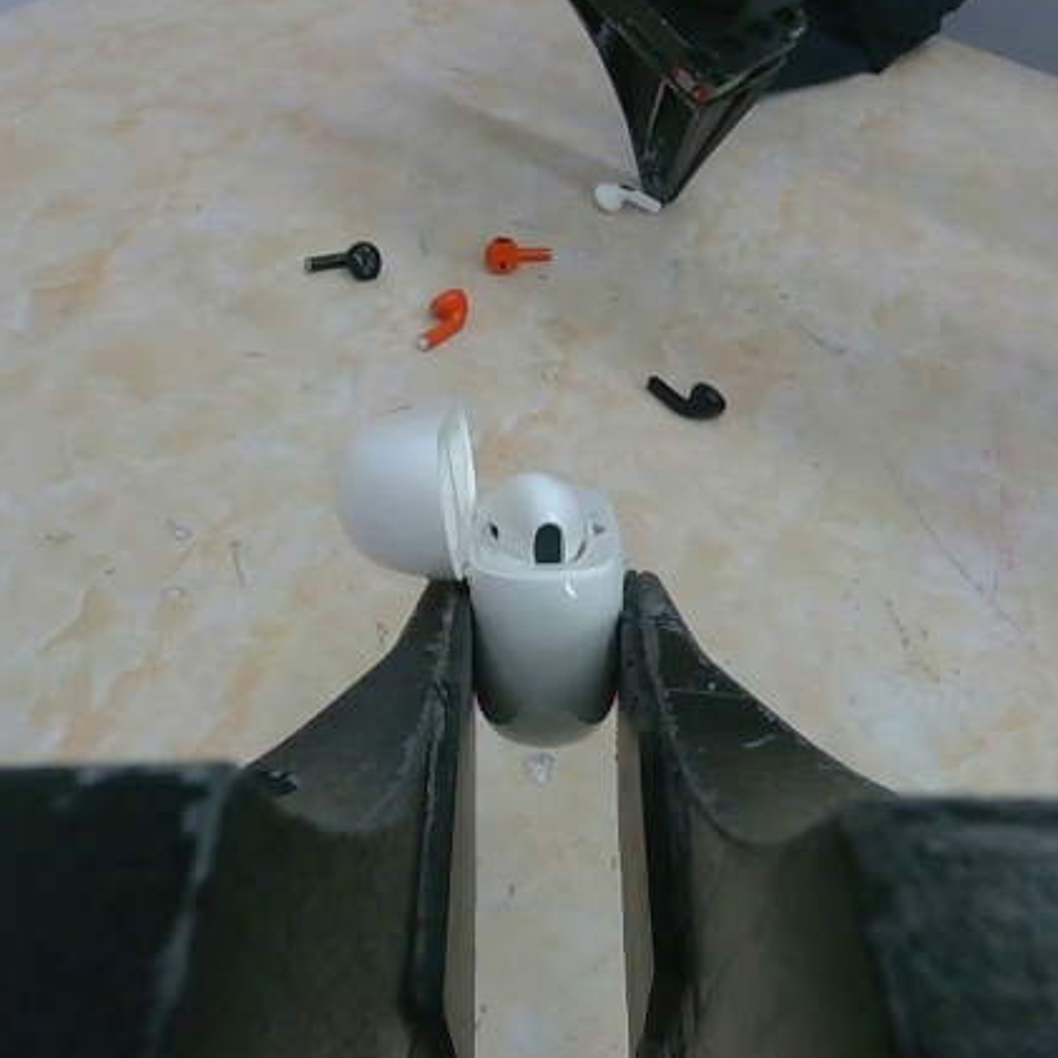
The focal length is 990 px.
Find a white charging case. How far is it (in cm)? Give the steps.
Position in the image: (534, 546)
Edge pixels: (395, 410), (614, 695)
Size in the image = sqrt((614 - 395)**2 + (695 - 410)**2) = 359 px
Actual size ~ 4.6 cm
Distance = focal length * actual size / size in the image = 990 * 4.6 / 359 = 12.7 cm
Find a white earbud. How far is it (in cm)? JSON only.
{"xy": [614, 194], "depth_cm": 48.2}
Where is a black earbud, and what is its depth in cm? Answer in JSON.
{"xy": [702, 405], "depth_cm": 38.3}
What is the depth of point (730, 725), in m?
0.090
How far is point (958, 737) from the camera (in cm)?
30.0
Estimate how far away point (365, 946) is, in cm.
5.6
